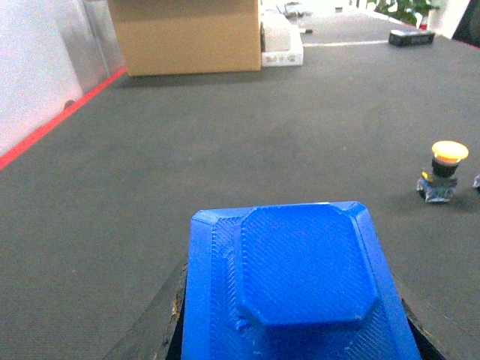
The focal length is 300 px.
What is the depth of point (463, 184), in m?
0.445
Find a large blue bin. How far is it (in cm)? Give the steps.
Location: (290, 281)
Endpoints: (187, 280), (392, 280)
Size in pixels = 392 - 187 = 205 px
Real size ~ 4.6 cm
Distance = focal length * real size / size in pixels = 300 * 4.6 / 205 = 6.7 cm
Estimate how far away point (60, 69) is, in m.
0.838
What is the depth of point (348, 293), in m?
0.062
